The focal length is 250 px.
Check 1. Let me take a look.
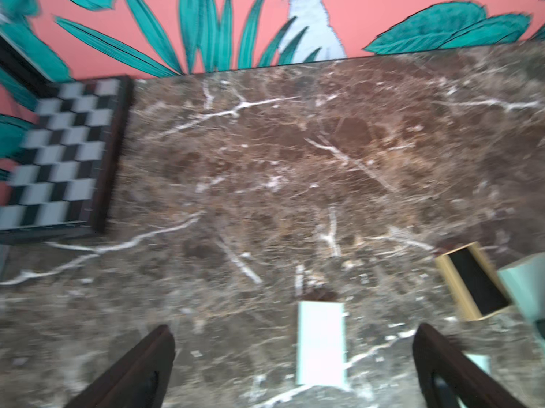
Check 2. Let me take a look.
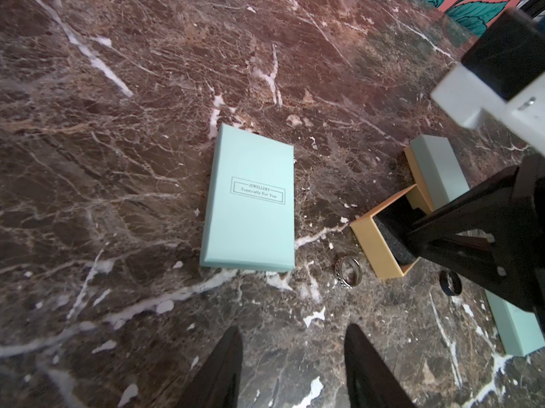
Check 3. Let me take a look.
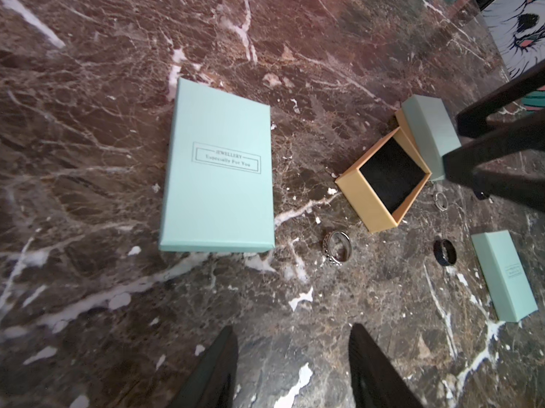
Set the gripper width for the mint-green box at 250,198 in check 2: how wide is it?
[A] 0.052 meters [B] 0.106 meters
A
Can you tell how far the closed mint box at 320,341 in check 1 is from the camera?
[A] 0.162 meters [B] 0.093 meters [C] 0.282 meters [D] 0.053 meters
C
